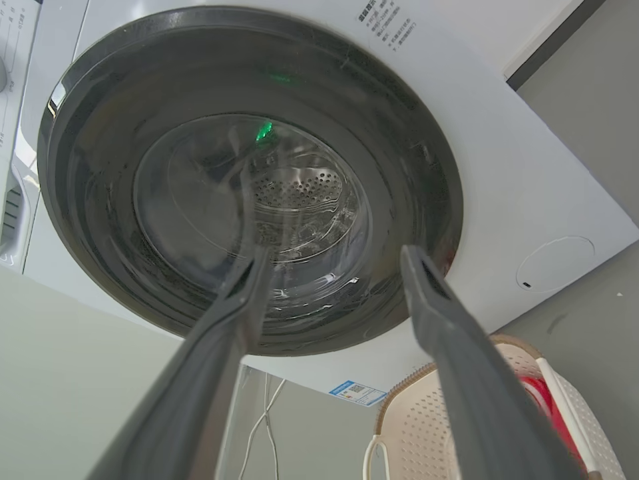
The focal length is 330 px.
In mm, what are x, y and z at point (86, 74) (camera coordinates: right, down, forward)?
(-208, -147, 291)

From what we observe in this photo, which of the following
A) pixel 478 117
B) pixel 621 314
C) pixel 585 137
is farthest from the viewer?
pixel 585 137

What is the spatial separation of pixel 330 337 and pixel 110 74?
1.418ft

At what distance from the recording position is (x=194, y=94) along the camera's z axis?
317 mm

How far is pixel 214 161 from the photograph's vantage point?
1.357ft

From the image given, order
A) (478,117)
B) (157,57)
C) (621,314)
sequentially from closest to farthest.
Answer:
1. (157,57)
2. (478,117)
3. (621,314)

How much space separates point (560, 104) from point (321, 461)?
1.059 metres

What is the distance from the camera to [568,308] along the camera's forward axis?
1.701ft

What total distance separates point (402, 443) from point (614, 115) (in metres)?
0.734

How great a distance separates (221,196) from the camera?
0.456 m

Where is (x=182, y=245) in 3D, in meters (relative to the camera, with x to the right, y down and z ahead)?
(-0.202, 0.008, 0.493)

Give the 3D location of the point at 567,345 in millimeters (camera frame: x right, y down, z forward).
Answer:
(388, 165, 494)

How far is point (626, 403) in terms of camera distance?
401mm

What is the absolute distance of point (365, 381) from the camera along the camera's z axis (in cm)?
67.1

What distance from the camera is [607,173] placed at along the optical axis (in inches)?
22.07

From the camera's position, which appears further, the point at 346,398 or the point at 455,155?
the point at 346,398

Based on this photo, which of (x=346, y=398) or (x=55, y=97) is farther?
(x=346, y=398)

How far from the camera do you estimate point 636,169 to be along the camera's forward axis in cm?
52.1

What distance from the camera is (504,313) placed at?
564 mm

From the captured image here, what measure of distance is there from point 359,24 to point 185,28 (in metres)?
0.156

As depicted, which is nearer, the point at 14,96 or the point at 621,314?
the point at 14,96

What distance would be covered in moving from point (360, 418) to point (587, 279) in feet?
1.916

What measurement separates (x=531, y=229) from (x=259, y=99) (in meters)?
0.404
